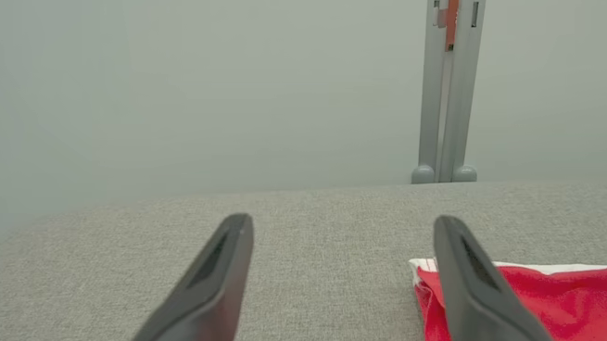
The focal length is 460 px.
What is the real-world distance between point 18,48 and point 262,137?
38.0 cm

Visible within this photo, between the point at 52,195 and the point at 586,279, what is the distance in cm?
81.2

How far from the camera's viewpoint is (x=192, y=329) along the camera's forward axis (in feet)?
0.240

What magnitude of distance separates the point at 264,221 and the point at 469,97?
18.19 inches

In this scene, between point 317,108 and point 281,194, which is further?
point 317,108

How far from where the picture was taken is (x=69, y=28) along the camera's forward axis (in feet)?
2.248

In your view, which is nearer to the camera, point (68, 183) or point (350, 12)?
point (350, 12)

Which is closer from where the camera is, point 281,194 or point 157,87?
point 281,194

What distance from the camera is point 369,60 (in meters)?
0.701

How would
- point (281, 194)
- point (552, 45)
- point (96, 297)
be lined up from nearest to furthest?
point (96, 297)
point (281, 194)
point (552, 45)

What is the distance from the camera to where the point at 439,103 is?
727 mm

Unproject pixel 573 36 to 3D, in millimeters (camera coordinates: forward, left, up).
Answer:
(664, -403, 201)

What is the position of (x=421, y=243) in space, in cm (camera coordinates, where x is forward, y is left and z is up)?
(34.4, -9.2, -5.7)

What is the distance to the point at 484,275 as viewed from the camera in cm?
8.6

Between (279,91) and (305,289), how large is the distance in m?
0.466

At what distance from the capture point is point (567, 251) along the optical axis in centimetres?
32.0

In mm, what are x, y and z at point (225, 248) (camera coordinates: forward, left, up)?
(92, 16, -16)

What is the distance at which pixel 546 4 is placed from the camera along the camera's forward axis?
64.6cm

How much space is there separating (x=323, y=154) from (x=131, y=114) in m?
0.314

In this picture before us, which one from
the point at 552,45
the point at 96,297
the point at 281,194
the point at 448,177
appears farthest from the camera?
the point at 448,177

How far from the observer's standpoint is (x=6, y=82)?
71.7 centimetres

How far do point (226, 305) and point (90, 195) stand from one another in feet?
2.613

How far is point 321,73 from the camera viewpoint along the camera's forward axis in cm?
71.0
